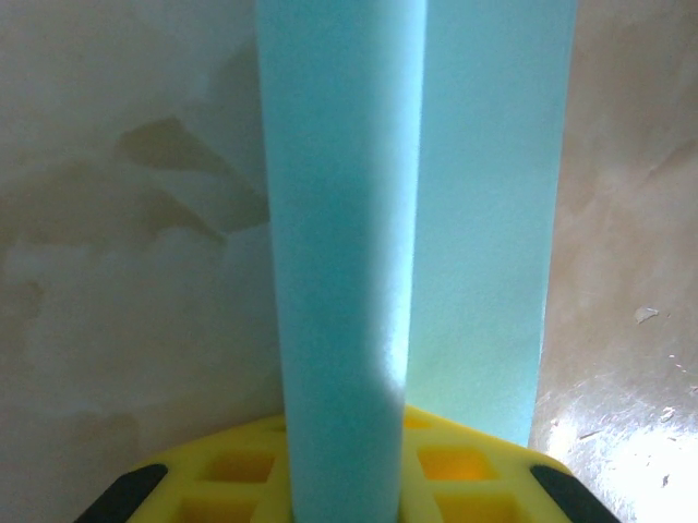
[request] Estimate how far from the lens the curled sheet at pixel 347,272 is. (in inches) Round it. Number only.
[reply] 2
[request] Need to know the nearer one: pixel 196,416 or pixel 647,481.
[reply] pixel 196,416
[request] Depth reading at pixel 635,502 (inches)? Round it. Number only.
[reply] 7
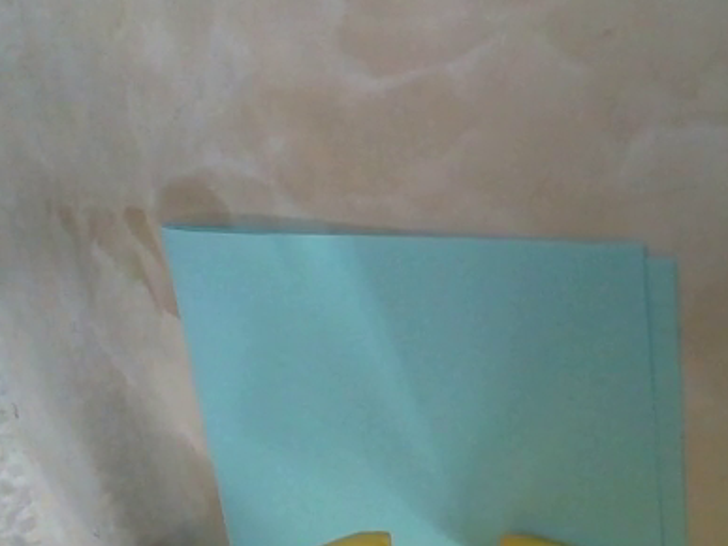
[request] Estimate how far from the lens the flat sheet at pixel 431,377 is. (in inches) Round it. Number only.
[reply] 4
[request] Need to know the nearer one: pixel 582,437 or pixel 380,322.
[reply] pixel 582,437
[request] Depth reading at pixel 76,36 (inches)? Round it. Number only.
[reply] 6
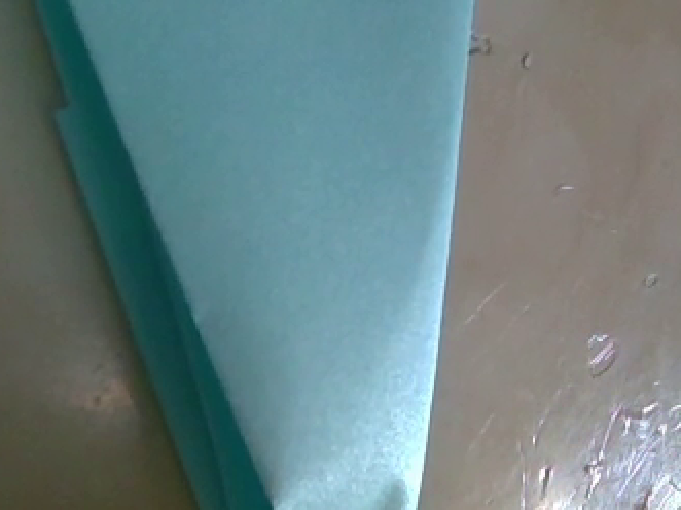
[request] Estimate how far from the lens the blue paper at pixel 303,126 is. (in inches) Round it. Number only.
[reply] 3
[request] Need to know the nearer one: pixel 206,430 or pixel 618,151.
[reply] pixel 206,430
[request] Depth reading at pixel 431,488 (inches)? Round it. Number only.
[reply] 4
